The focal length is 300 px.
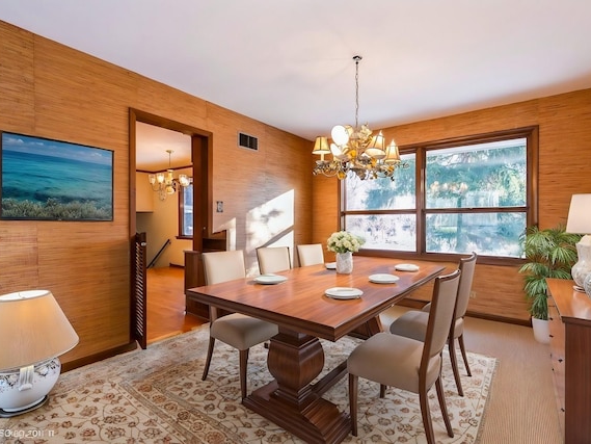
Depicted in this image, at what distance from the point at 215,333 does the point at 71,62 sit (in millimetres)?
2657

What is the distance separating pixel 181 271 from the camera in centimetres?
750

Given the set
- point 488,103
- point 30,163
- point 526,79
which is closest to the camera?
point 30,163

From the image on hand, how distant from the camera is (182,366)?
2.70m

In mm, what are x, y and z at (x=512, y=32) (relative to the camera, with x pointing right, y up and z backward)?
(1736, 1510, -2391)

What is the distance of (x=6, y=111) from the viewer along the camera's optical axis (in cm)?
240

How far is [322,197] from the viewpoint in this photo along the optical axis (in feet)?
18.4

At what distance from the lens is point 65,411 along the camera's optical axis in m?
2.09

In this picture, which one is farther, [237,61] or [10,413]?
[237,61]

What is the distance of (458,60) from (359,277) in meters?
2.22

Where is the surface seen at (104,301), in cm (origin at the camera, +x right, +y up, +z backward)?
(-182, -75, -295)

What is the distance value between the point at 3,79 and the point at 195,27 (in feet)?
4.97

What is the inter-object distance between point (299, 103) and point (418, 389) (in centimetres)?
339

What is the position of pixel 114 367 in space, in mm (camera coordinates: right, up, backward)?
(-1578, -1272, -2704)

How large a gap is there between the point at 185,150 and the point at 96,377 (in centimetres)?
481

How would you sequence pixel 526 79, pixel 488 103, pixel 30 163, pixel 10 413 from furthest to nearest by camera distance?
pixel 488 103 > pixel 526 79 > pixel 30 163 > pixel 10 413

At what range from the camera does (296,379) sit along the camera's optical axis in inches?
75.1

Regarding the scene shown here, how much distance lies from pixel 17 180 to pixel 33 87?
0.77m

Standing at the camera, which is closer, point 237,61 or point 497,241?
point 237,61

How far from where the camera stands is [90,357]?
283 centimetres

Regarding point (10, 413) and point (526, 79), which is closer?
point (10, 413)

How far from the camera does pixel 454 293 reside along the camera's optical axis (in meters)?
1.75

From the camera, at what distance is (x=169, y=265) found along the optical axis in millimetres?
8229
